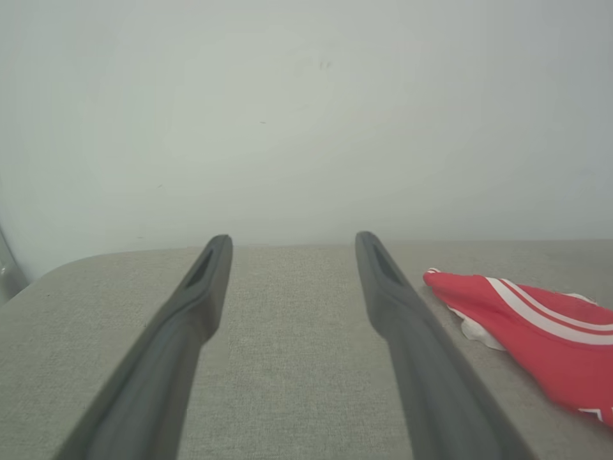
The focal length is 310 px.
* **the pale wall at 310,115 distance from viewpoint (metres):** 0.545
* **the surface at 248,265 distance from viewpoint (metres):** 0.415
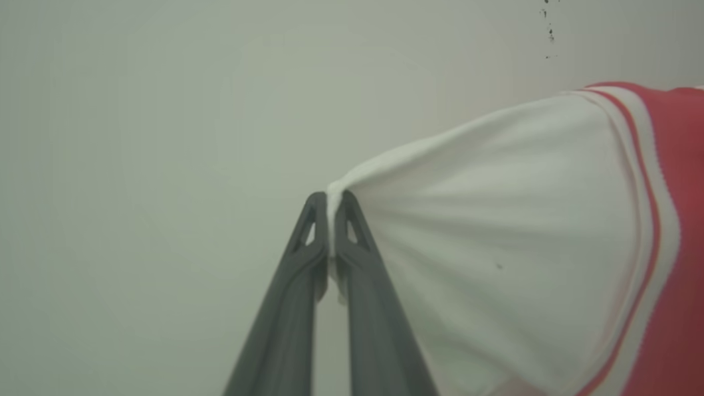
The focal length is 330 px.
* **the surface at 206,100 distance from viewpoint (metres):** 0.359
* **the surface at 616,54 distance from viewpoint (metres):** 0.331
